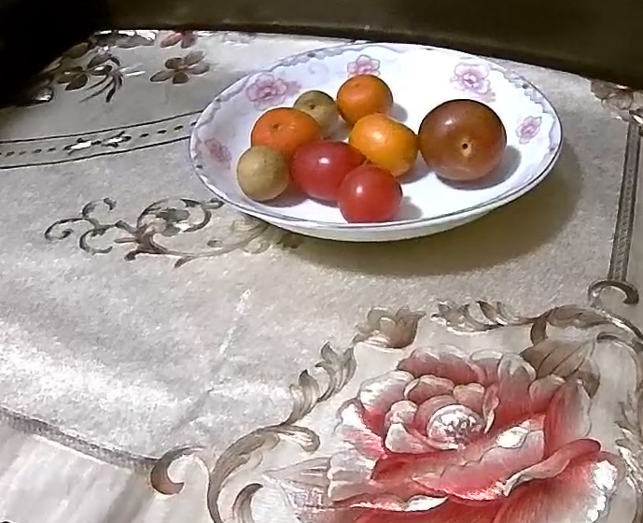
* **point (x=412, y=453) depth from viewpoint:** 228 mm
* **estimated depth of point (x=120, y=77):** 479 mm
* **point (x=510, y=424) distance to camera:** 233 mm
